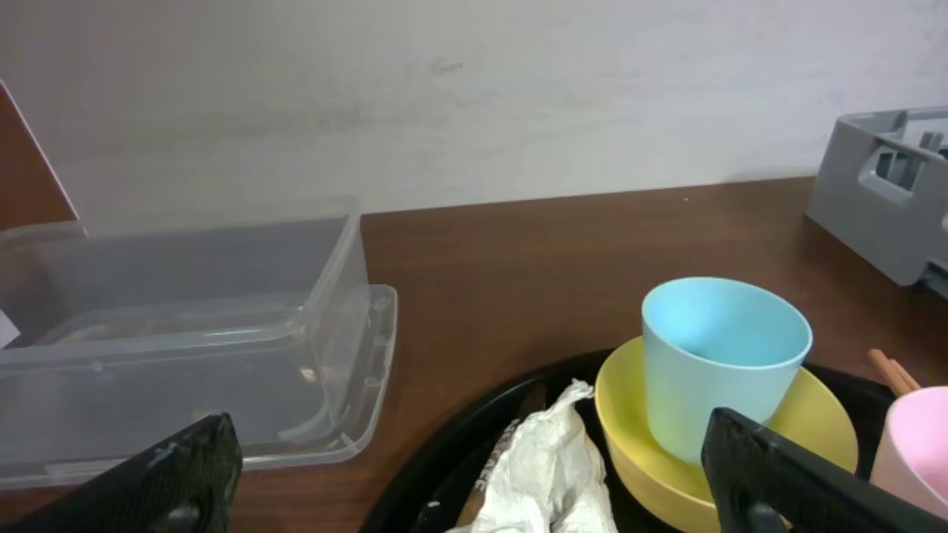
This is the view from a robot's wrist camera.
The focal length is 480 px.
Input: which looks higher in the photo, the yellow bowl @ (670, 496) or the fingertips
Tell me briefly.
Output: The fingertips are higher in the photo.
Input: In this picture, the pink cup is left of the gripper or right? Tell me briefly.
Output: Right, judging by the image.
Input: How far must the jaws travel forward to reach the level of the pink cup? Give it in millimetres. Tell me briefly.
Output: 87 mm along the approach axis.
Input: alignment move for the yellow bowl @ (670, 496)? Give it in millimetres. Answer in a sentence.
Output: Move 88 mm to the right and 114 mm down.
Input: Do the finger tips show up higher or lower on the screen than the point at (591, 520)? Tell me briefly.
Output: The finger tips are higher in the photo.
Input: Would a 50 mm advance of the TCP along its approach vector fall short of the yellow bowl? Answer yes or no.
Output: yes
